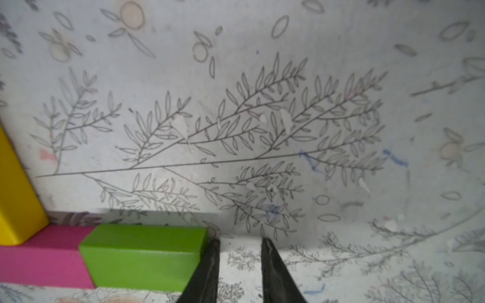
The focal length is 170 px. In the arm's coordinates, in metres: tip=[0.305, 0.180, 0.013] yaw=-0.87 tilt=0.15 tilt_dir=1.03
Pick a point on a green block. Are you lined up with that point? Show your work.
Green block: pixel (139, 257)
Going straight down, the gripper lands at: (241, 245)
Offset right in the picture ~ -0.050 m
Offset up in the picture ~ 0.006 m, ignoring height (the point only appears below the landing spot because of the viewpoint)
Picture right, in the arm's axes = (cos(yaw), sin(yaw)) = (cos(-0.87), sin(-0.87)) = (0.645, -0.764)
Picture up, in the arm's axes = (-sin(yaw), cos(yaw)) = (0.764, 0.645)
Move = offset right * picture right + offset up * picture up = -0.050 * (0.645, -0.764) + 0.006 * (0.764, 0.645) = (-0.028, 0.042) m
New position = tip + move = (0.305, 0.180) + (-0.028, 0.042) = (0.277, 0.222) m
Distance to move = sqrt((-0.028)**2 + 0.042**2) = 0.050 m
Lined up (within 0.02 m)? 0.050 >= 0.02, so no
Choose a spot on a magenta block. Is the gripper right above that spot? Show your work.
Magenta block: pixel (44, 262)
Going straight down, the gripper lands at: (241, 245)
Offset right in the picture ~ -0.101 m
Offset up in the picture ~ -0.001 m
Picture right, in the arm's axes = (cos(yaw), sin(yaw)) = (cos(-0.87), sin(-0.87)) = (0.645, -0.764)
Picture up, in the arm's axes = (-sin(yaw), cos(yaw)) = (0.764, 0.645)
Move = offset right * picture right + offset up * picture up = -0.101 * (0.645, -0.764) + (-0.001) * (0.764, 0.645) = (-0.066, 0.077) m
New position = tip + move = (0.305, 0.180) + (-0.066, 0.077) = (0.239, 0.257) m
Distance to move = sqrt((-0.066)**2 + 0.077**2) = 0.101 m
Lined up (within 0.02 m)? 0.101 >= 0.02, so no
